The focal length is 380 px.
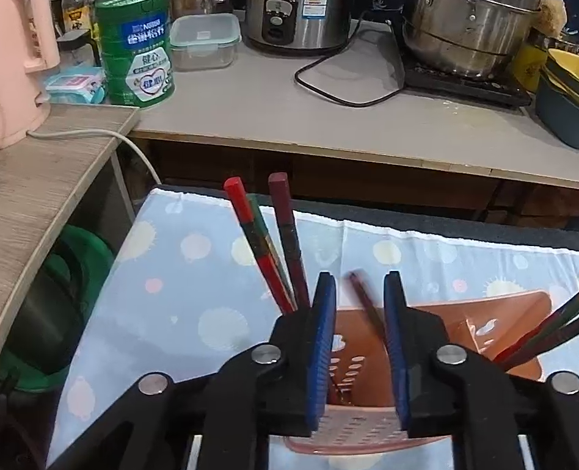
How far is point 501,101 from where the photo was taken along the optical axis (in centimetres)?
63.4

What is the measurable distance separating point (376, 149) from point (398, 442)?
399mm

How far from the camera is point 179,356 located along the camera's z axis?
12.95 inches

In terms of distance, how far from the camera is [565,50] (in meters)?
0.642

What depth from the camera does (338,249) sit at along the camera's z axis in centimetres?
42.5

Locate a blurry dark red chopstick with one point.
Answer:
(367, 307)

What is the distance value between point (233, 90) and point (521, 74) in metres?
0.671

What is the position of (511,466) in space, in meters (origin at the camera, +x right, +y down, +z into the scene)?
(0.034, 0.041, 0.046)

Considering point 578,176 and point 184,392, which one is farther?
point 578,176

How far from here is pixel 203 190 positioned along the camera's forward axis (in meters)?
0.487

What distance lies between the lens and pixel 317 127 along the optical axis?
0.559 m

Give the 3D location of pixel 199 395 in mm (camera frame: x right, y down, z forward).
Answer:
(-22, 37, 79)

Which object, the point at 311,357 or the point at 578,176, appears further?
the point at 578,176

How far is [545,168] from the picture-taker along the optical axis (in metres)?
0.525

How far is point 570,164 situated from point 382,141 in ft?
1.219

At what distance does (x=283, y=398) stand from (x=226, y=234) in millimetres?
363

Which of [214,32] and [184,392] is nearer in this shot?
[184,392]

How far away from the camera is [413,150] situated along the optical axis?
53.3 cm
